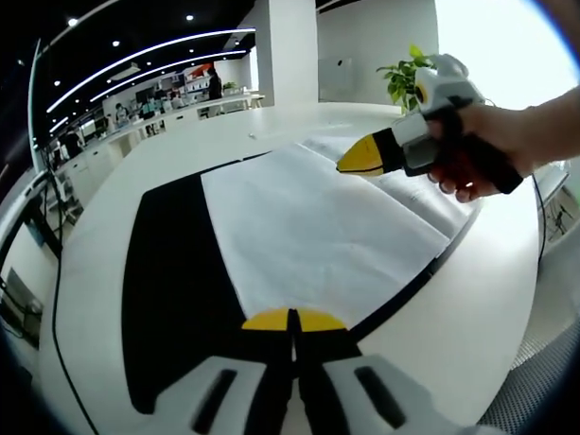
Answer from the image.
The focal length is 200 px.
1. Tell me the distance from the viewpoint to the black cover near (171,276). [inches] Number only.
5.8
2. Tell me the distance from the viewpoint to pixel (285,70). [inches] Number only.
88.0
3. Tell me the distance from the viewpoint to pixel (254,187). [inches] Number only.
9.8
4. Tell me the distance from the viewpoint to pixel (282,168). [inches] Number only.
11.1
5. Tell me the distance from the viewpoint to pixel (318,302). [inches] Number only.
4.9
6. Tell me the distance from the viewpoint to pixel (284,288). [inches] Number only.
5.3
